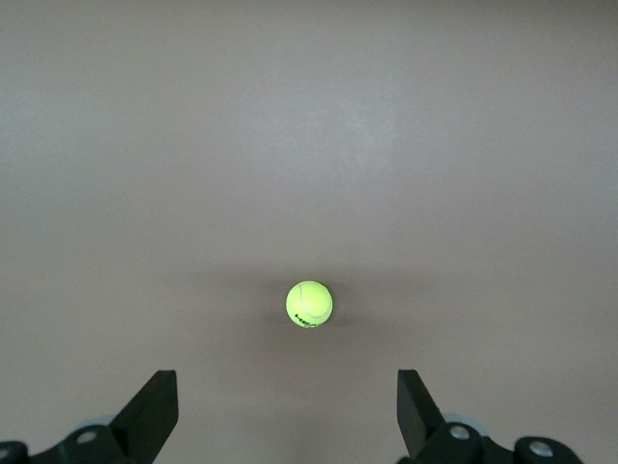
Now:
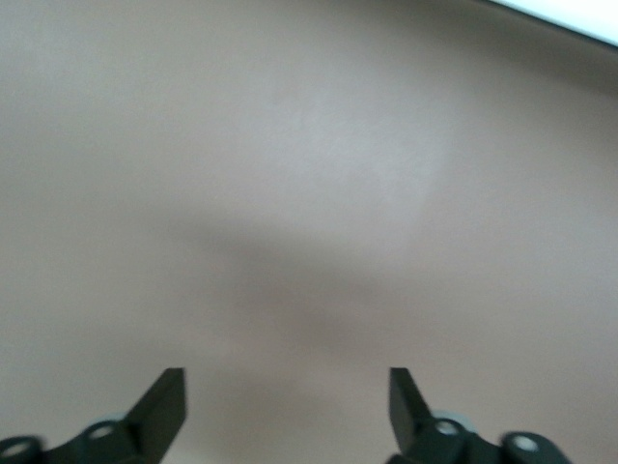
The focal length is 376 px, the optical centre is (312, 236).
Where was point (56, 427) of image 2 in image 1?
hidden
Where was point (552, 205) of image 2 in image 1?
[516, 87]
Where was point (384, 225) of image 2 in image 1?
[364, 155]
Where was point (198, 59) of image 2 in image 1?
[158, 59]
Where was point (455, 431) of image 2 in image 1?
on the gripper
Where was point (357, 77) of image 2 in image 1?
[300, 29]
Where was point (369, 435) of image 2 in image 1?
[411, 358]
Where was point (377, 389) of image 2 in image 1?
[404, 311]
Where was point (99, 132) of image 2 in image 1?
[94, 150]
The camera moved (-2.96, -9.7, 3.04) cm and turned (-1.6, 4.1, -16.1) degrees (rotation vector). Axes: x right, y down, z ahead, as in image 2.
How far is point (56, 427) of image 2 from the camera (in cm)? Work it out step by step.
Match in image 1: hidden, so can't triangulate
Estimated depth ≈ 56.6 cm
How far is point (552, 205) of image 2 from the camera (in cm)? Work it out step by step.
Match in image 1: (516, 87)
Lens distortion: small
Without the rotation = (516, 87) rotated by (1.6, -4.1, 16.1) degrees = (518, 138)
Shift in y = 138 − 205 = -67 px
Pixels from centre = 138 − 236 = -98 px
Depth = (focal length × move down − pixels from centre × move ahead) / shift = (376 × (-9.7) − (-98) × 3.04) / (-67) = (-3647.2 − (-297.92)) / (-67) = -3349.28 / (-67) = 50.0 cm
